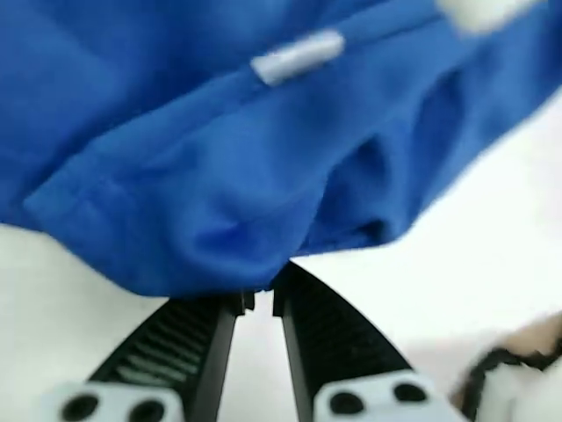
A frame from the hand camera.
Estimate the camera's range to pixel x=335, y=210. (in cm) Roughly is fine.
about 13 centimetres

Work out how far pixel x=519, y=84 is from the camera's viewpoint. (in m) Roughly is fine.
about 0.12 metres

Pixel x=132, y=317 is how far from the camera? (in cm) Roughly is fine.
about 14 centimetres

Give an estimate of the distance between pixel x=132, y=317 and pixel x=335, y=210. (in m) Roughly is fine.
about 0.08 metres

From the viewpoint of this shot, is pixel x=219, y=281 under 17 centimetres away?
yep

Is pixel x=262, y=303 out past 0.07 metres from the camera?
yep

